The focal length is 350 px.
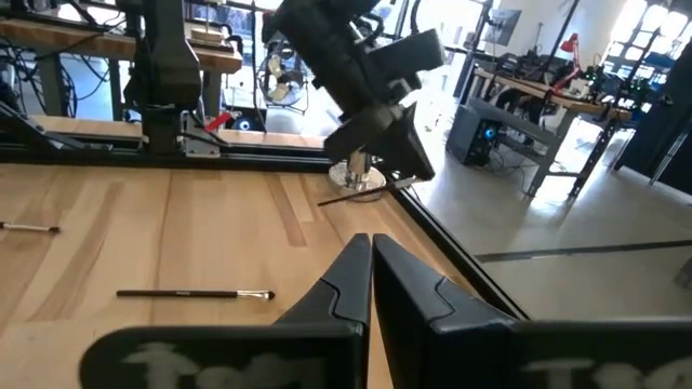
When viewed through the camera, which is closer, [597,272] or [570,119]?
[597,272]

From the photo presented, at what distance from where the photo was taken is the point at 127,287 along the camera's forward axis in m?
0.324

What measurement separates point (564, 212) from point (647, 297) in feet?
3.183

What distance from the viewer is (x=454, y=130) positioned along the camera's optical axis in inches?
137.44

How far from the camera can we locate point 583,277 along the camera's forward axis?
2.075 metres

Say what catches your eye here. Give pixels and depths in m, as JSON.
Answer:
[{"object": "thin held brush", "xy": [346, 197], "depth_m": 0.558}]

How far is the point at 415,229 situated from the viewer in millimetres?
521

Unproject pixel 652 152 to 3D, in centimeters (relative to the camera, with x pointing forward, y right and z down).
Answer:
(382.7, 338.6, -42.7)

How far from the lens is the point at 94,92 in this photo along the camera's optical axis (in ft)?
6.648

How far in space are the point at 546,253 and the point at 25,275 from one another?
2498mm

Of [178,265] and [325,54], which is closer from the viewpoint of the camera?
[325,54]

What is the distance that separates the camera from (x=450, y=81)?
4.209 meters

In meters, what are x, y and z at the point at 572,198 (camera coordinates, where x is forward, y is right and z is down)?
(3.189, 2.083, 0.058)

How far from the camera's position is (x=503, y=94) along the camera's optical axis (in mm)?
3456

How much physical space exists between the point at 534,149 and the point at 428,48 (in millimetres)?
3272

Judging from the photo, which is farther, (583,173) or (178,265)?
(583,173)

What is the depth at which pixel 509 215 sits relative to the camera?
2.617 meters

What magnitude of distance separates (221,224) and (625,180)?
16.187ft
